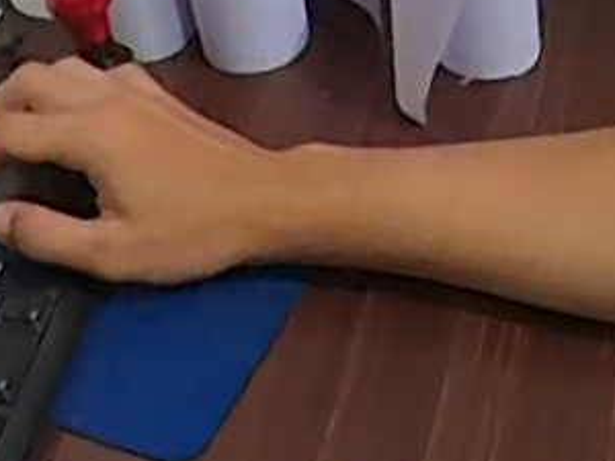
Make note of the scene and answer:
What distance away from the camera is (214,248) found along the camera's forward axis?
51.2 cm

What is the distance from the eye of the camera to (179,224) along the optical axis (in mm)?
507

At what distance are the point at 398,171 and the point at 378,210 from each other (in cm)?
2.0

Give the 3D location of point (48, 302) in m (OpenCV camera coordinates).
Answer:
(-0.116, 0.032, 0.519)

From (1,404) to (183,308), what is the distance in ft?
0.30

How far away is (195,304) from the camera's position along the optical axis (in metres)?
0.53

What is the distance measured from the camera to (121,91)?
0.54 meters

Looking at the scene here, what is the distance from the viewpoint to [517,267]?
0.48 m

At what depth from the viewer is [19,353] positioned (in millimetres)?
501

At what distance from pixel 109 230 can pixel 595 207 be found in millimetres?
205

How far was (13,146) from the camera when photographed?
0.52 m

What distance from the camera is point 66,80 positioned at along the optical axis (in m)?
0.54

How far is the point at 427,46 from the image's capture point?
0.60 meters

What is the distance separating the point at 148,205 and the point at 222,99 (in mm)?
180

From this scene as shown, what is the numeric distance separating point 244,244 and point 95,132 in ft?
0.27

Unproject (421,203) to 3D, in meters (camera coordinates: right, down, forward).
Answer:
(0.048, -0.011, 0.495)

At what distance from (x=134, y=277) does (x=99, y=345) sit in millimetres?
34

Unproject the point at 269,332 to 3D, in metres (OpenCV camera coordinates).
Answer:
(-0.017, 0.045, 0.505)
